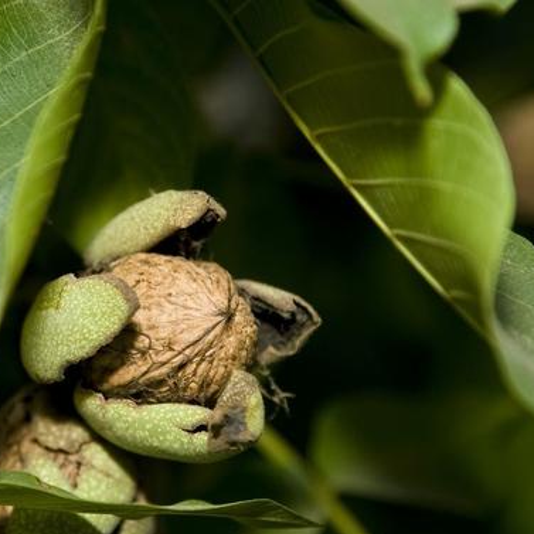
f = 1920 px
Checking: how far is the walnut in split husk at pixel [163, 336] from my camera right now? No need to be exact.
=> 419 millimetres.
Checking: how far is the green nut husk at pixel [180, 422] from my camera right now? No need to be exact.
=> 409 millimetres.
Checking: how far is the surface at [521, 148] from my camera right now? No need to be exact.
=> 613 millimetres.
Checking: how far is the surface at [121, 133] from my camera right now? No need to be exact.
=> 474 millimetres.
